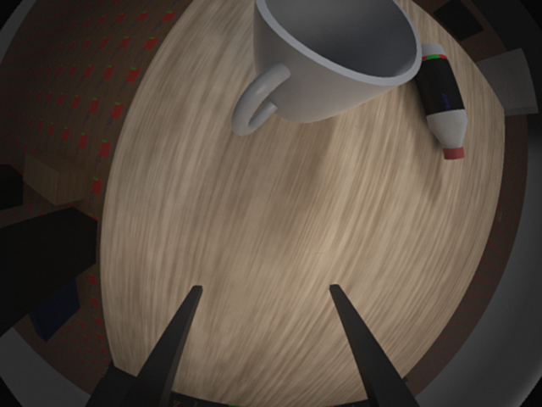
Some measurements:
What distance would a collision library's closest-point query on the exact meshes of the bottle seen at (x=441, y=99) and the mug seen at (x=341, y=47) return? 10.4cm.
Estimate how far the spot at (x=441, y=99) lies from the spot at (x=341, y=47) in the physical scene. 12.9cm.
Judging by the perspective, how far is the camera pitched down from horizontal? 79 deg.
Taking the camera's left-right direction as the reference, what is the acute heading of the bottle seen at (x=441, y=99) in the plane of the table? 74 deg.
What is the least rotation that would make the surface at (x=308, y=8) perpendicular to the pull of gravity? 88 deg.
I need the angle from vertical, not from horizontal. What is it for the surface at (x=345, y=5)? 1 deg.
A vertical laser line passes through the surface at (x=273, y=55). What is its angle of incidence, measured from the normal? 89 deg.
